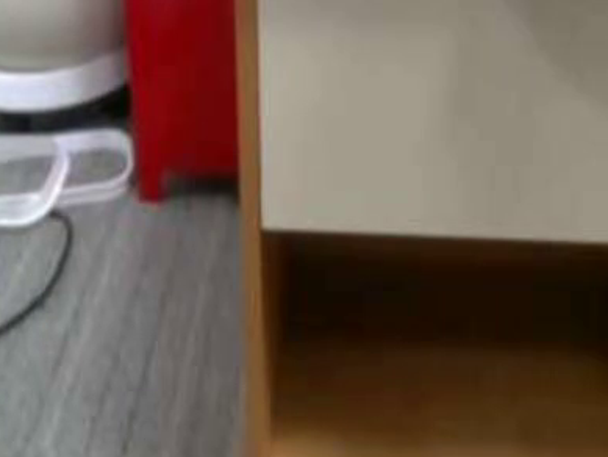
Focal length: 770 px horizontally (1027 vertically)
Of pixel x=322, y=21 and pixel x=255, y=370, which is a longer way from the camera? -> pixel x=255, y=370
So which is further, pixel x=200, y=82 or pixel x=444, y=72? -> pixel x=200, y=82
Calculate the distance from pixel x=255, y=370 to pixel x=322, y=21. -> 20.5 centimeters
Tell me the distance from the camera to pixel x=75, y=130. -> 116.2 centimeters
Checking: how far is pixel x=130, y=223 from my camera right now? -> 100.9 centimeters
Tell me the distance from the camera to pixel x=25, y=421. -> 76.0 centimeters
